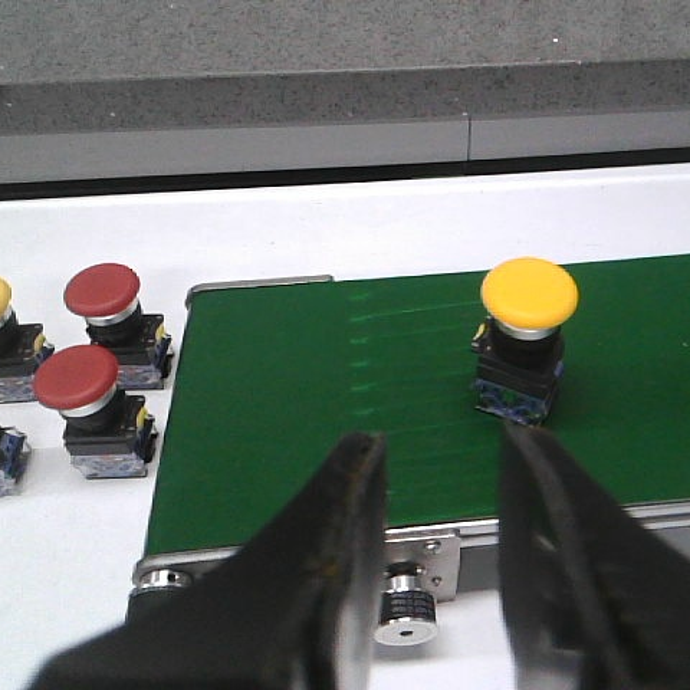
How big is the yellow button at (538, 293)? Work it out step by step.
True size ≈ 3.8 cm
Endpoints: (482, 293), (577, 293)
Apparent size = 577 - 482 = 95 px
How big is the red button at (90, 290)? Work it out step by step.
True size ≈ 3.6 cm
Endpoints: (65, 290), (137, 290)
Apparent size = 137 - 65 = 72 px
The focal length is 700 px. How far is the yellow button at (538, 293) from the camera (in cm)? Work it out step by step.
Depth = focal length · true size / apparent size = 700 · 3.8 / 95 = 28.0 cm
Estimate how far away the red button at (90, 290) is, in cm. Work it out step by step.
Depth = focal length · true size / apparent size = 700 · 3.6 / 72 = 35.0 cm
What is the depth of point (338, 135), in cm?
53.3
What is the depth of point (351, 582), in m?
0.084
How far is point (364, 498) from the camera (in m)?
0.092
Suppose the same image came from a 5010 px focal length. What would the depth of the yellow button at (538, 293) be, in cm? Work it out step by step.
Depth = focal length · true size / apparent size = 5010 · 3.8 / 95 = 200.4 cm
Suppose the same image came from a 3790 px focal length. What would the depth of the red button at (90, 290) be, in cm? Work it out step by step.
Depth = focal length · true size / apparent size = 3790 · 3.6 / 72 = 189.5 cm
